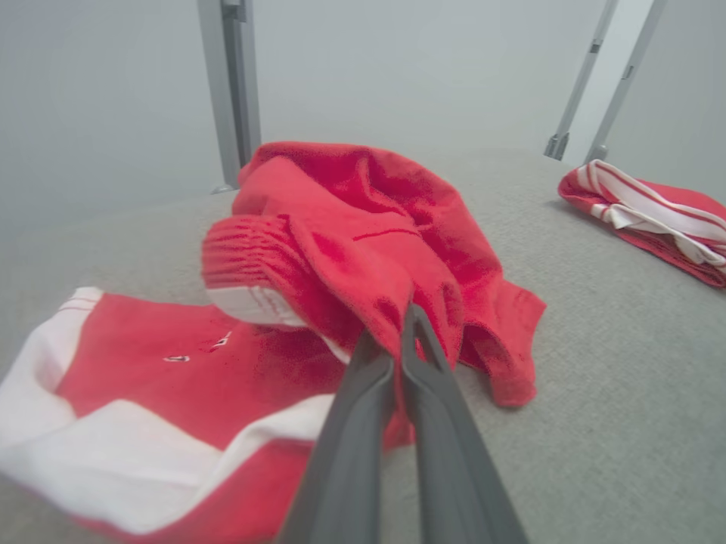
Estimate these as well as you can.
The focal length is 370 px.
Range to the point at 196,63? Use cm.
53.0 cm
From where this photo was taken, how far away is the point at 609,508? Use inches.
5.5 in
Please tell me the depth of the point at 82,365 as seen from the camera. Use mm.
177 mm
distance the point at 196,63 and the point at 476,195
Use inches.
16.8 in
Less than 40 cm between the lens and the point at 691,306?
yep
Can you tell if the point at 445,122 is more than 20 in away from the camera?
yep
